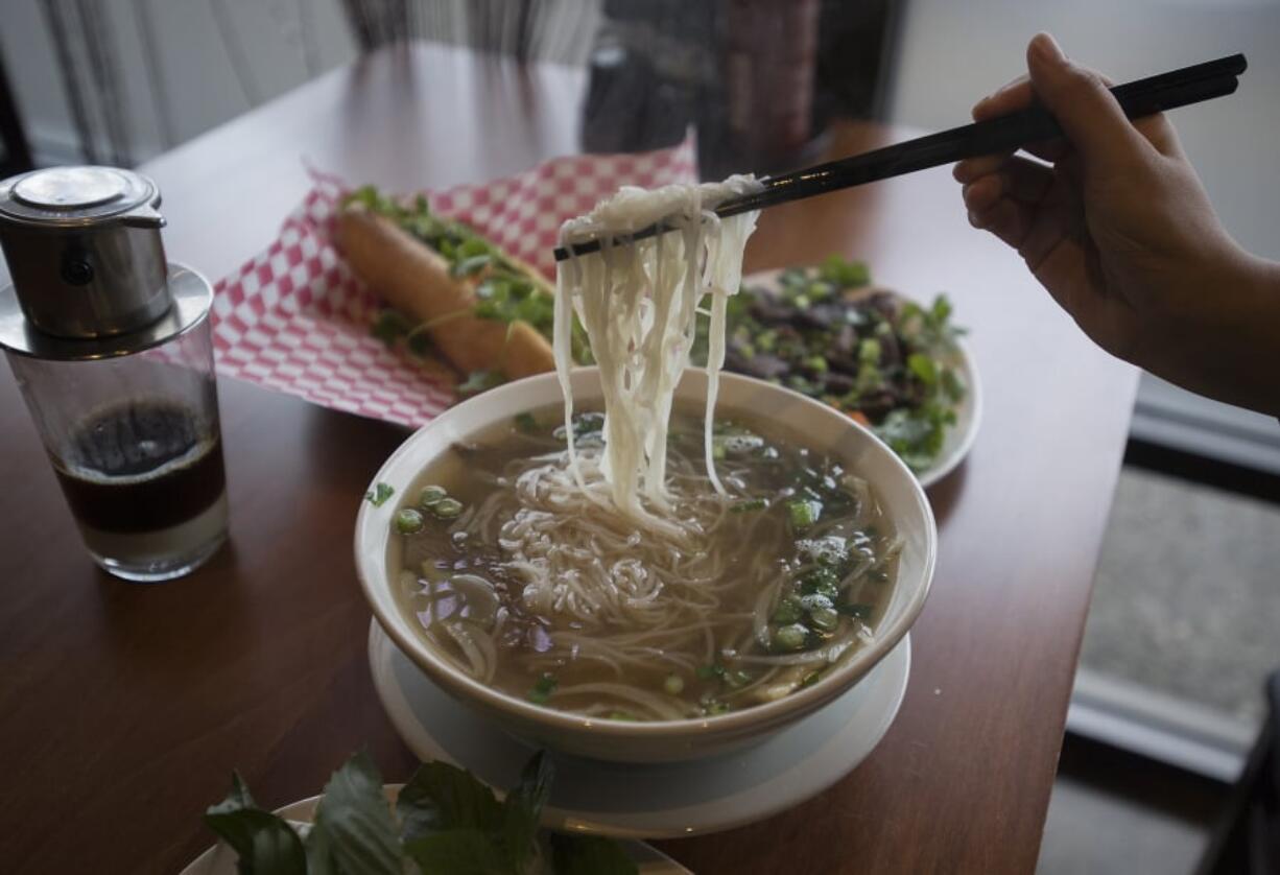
* **distance from camera to the red and white checkered paper @ column 335, row 311:** 77 cm
* **the white plate @ column 649, row 783 ↔ the surface at column 569, row 729 distance:** 5 cm
* **less depth (the white plate @ column 649, row 783 vs the bowl of pho @ column 646, row 521):** the white plate
* **sensor-to-black chopsticks @ column 970, row 142 distance:** 54 cm
